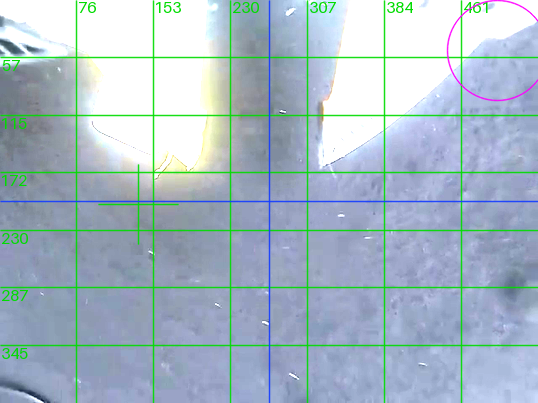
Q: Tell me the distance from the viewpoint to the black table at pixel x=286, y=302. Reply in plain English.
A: Looking through the camera, the black table at pixel x=286, y=302 is about 21.2 centimetres away.
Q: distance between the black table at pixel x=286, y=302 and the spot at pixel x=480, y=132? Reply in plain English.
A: The black table at pixel x=286, y=302 and the spot at pixel x=480, y=132 sit about 12.7 centimetres from each other.
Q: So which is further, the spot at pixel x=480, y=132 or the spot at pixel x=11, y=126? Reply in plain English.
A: Of the spot at pixel x=480, y=132 and the spot at pixel x=11, y=126, the more remote from the camera is the spot at pixel x=11, y=126.
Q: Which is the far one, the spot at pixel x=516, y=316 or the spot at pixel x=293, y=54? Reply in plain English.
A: Between the spot at pixel x=516, y=316 and the spot at pixel x=293, y=54, the more distant from the lens is the spot at pixel x=516, y=316.
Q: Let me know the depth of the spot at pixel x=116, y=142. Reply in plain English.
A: The camera's distance to the spot at pixel x=116, y=142 comes out to 18.9 centimetres.
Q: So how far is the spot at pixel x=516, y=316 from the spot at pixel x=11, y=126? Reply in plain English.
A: Measured point to point, the spot at pixel x=516, y=316 and the spot at pixel x=11, y=126 are 27.4 centimetres apart.
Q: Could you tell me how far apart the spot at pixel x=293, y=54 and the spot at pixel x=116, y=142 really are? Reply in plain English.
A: Measured in 3D, the distance from the spot at pixel x=293, y=54 to the spot at pixel x=116, y=142 is 9.6 centimetres.
